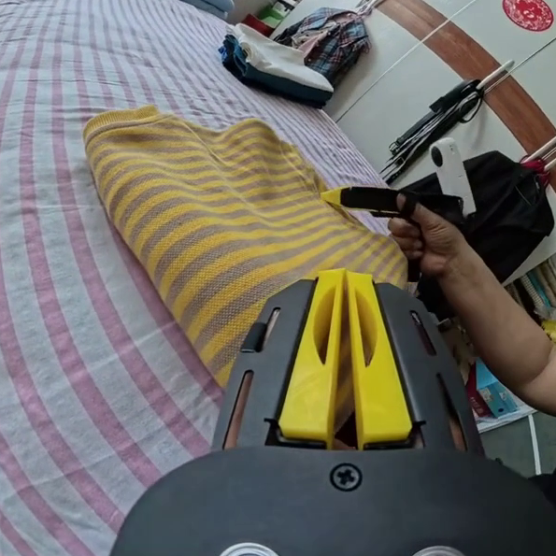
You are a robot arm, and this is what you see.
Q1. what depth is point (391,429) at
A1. Roughly 58 millimeters from the viewpoint.

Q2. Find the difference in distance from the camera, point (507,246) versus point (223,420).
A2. About 966 millimeters further away.

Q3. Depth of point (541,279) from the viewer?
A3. Roughly 1139 millimeters from the viewpoint.

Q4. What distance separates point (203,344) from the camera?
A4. 179 millimeters.

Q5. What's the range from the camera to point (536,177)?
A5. I'd say 895 millimeters.

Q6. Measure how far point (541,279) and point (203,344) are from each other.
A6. About 2007 millimeters apart.

